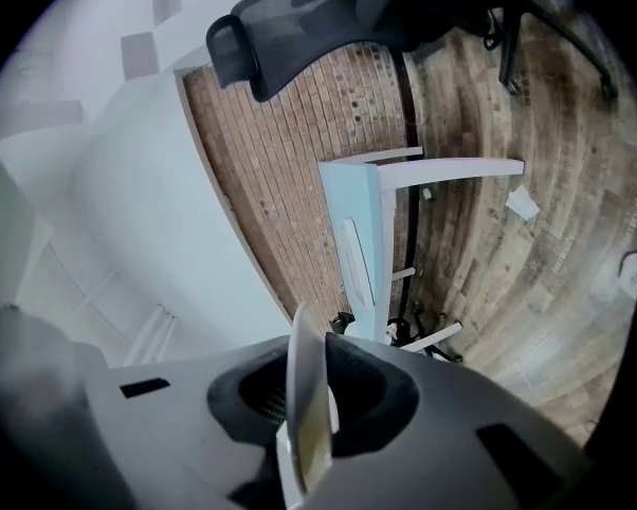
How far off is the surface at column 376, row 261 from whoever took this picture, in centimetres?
Roughly 43.2 cm.
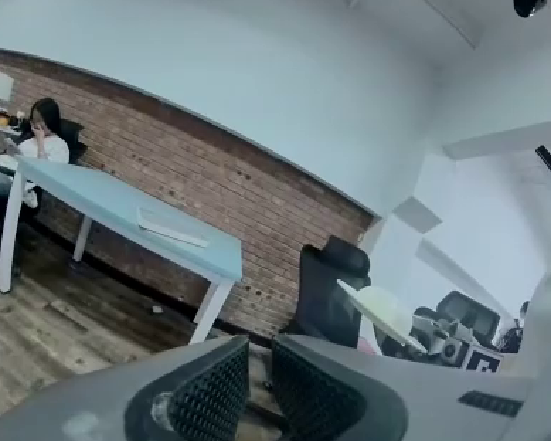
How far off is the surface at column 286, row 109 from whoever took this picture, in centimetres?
Roughly 146.8 cm.
